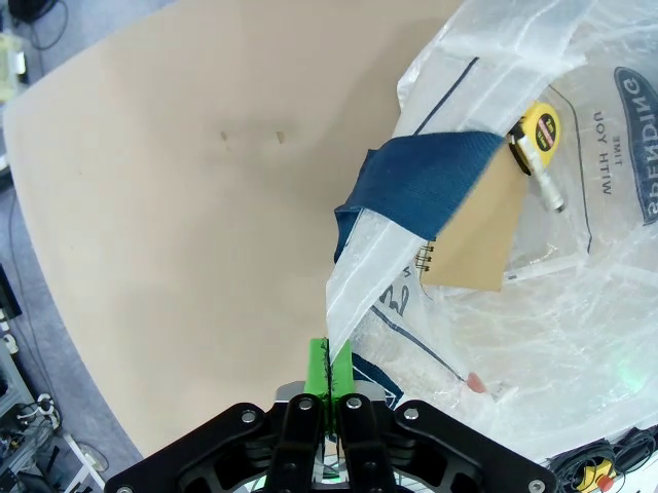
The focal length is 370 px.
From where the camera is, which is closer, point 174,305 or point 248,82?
point 248,82

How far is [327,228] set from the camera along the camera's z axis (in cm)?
38.3

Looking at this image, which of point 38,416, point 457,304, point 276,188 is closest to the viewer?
point 457,304

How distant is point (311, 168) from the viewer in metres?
0.365

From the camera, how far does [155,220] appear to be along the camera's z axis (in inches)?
14.88

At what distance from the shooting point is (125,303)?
0.408 metres

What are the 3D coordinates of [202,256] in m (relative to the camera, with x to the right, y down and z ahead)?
(-0.148, -0.010, 0.391)

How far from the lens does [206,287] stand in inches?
15.81

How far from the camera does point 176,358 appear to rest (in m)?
0.430

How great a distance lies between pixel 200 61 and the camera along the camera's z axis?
328 millimetres

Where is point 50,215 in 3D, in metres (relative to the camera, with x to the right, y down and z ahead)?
(-0.363, -0.064, 0.372)

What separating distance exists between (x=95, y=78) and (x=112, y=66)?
27 mm

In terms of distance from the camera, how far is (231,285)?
40.1 cm

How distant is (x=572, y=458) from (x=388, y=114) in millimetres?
735

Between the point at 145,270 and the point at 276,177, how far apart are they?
0.625ft

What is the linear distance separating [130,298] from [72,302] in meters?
0.100

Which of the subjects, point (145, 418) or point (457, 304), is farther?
point (145, 418)

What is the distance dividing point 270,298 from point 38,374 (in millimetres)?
2147

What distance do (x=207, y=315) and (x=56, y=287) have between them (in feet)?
0.756

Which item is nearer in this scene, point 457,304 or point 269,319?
point 457,304

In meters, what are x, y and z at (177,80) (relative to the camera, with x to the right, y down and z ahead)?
(-0.167, -0.194, 0.333)

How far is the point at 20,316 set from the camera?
1510mm

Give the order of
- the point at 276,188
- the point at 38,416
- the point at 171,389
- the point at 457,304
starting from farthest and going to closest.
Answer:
the point at 38,416, the point at 171,389, the point at 276,188, the point at 457,304
